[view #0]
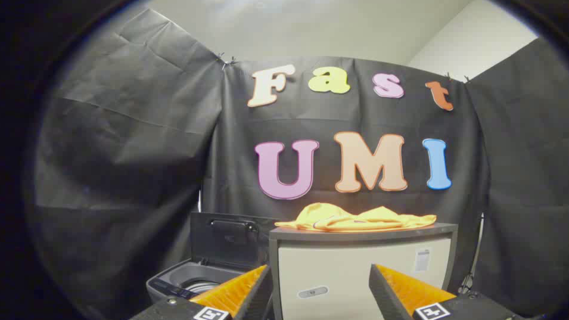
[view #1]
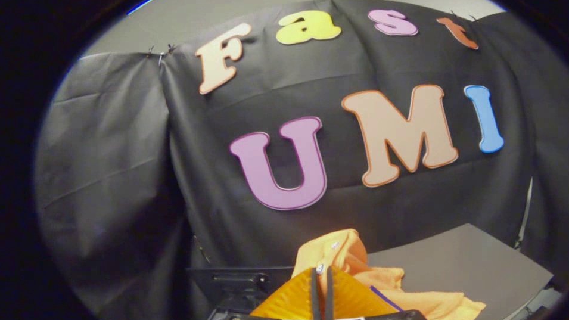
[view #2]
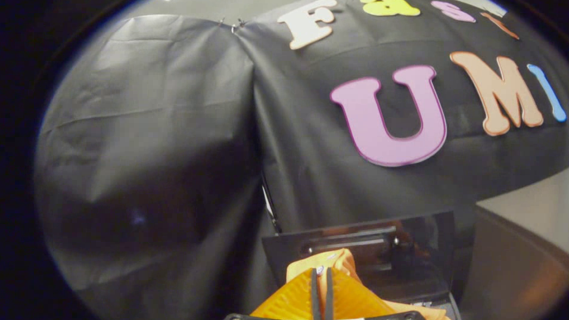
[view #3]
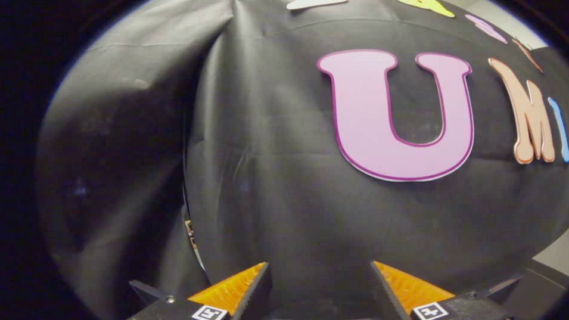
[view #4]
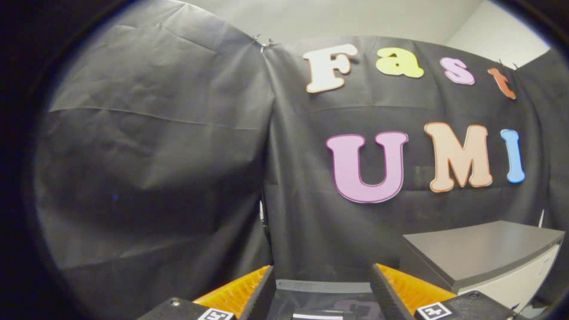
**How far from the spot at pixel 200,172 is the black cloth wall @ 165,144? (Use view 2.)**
Approximately 106 mm

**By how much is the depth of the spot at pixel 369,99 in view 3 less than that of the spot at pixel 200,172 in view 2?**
107 mm

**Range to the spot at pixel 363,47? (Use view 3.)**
Approximately 289 mm

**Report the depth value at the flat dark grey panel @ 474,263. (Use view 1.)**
Approximately 153 mm

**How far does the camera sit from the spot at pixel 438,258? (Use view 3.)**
Approximately 223 mm

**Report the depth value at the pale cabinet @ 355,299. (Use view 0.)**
Approximately 242 mm

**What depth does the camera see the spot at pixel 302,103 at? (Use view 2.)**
Approximately 565 mm

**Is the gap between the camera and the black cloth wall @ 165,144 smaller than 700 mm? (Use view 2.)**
Yes

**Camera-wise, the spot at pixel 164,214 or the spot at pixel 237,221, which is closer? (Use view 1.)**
The spot at pixel 164,214

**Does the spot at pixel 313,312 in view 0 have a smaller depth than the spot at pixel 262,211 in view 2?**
Yes

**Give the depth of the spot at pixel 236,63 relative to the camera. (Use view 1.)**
Approximately 581 mm

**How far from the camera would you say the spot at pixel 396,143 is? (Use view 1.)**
Approximately 461 mm

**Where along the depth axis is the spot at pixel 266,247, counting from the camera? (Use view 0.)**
Approximately 567 mm

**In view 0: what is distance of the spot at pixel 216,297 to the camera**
Approximately 78 mm

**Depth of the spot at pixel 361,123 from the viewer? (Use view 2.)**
Approximately 480 mm

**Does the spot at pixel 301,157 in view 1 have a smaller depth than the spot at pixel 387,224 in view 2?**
No

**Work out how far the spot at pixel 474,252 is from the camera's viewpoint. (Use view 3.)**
Approximately 192 mm

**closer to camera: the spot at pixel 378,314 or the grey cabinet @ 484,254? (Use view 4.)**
The grey cabinet @ 484,254

